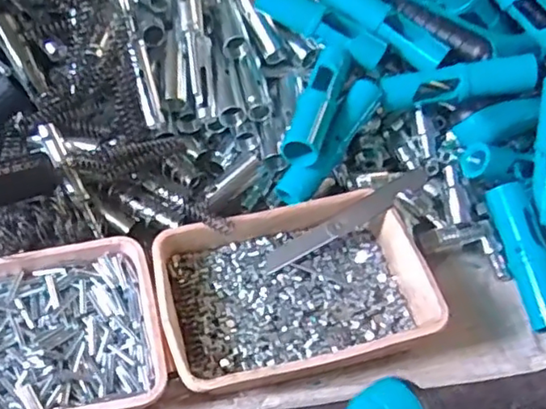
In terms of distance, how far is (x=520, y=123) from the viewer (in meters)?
0.566

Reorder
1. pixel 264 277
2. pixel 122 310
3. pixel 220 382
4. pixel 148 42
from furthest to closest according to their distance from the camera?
pixel 148 42, pixel 264 277, pixel 122 310, pixel 220 382

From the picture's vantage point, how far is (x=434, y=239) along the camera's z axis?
518 mm

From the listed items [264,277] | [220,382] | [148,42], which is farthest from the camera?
[148,42]

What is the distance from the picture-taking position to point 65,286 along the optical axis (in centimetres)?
44.6

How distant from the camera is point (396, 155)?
1.855 feet

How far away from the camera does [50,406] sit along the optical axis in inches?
15.35

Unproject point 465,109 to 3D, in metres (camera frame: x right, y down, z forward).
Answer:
(0.159, -0.078, 0.543)

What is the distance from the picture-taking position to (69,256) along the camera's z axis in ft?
1.481

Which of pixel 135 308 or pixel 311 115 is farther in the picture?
pixel 311 115

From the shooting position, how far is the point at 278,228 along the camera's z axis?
0.499 m

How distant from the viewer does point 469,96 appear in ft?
1.759

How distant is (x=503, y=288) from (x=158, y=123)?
321 millimetres

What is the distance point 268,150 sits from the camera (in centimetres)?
53.8

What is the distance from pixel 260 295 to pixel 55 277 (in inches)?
6.50

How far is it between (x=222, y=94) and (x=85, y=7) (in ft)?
0.469

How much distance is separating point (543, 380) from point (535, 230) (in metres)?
0.120

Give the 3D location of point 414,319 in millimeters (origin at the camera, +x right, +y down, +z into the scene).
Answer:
(108, 92, 476)

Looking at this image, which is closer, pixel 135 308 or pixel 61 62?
pixel 135 308

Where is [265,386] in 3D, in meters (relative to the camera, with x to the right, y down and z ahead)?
(-0.007, 0.139, 0.441)

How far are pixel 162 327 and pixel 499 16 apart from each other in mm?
419

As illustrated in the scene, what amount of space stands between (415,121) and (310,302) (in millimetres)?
200

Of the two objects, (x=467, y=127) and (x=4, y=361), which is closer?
(x=4, y=361)
